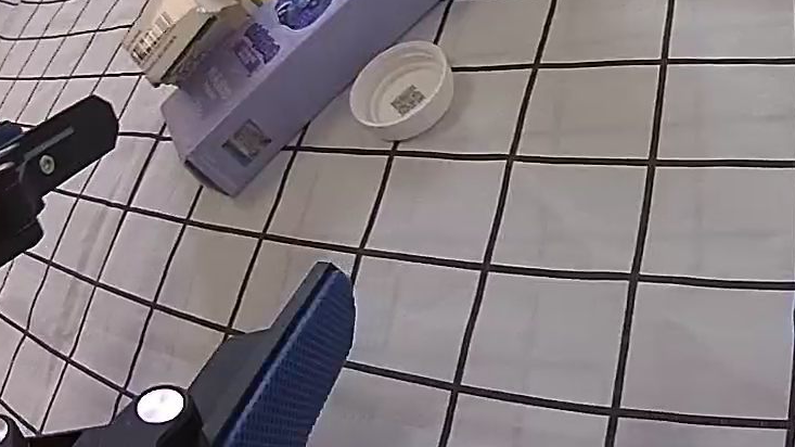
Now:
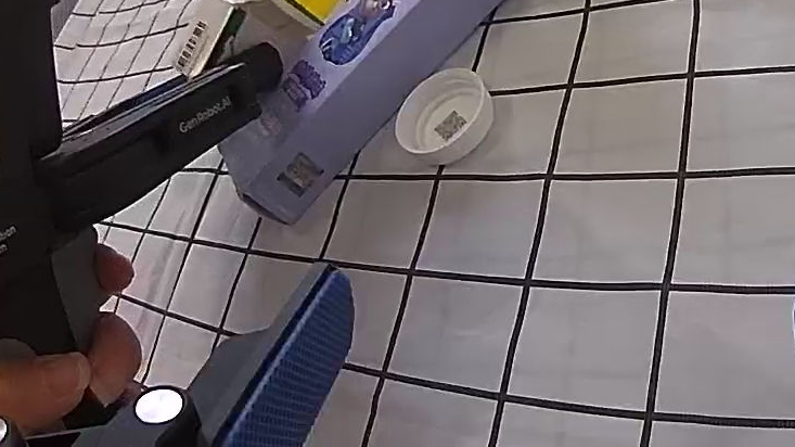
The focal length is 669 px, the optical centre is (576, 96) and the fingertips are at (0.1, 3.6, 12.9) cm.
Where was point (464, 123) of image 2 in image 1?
[423, 98]
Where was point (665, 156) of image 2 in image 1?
[635, 143]
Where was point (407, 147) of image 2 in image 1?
[361, 119]
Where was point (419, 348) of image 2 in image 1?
[366, 332]
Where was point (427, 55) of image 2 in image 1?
[388, 26]
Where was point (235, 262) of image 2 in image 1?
[173, 232]
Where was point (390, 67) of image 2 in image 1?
[349, 36]
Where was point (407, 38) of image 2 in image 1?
[368, 6]
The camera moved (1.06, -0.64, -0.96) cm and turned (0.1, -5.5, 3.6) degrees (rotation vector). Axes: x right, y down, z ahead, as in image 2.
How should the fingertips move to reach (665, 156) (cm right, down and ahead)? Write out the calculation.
Same point in image 1: (635, 143)
Lens distortion: small
Corrected for the turn = (635, 143) rotated by (-0.1, 5.5, -3.6) degrees = (703, 139)
Parallax in x = 703 − 665 = 38 px
Pixels from centre = 703 − 576 = 127 px
Depth = (focal length × move right − pixels from centre × move ahead) ÷ parallax = (669 × 1.06 − 127 × (-0.96)) ÷ 38 = (709.14 − (-121.92)) ÷ 38 = 831.06 ÷ 38 = 21.9 cm
Right of the camera = (x − centre x) × depth ÷ focal length = (665 − 576) × 21.9 ÷ 669 = 2.9 cm
Down from the camera = (y − centre y) × depth ÷ focal length = (156 − 96) × 21.9 ÷ 669 = 2.0 cm
Offset = (right, down, depth) − fingertips = (2.9, 2.0, 21.9) − (0.1, 3.6, 12.9) = (2.8, -1.6, 9.0) cm
Between the fingers? no
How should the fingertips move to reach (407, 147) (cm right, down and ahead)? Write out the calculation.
Same point in image 1: (361, 119)
Lens distortion: too large to triangulate
Depth by eye ≈ 25.1 cm
Right of the camera ≈ -6.5 cm
Down from the camera ≈ 2.0 cm
Offset = (right, down, depth) − fingertips = (-6.5, 2.0, 25.1) − (0.1, 3.6, 12.9) = (-6.6, -1.6, 12.2) cm
Between the fingers? no
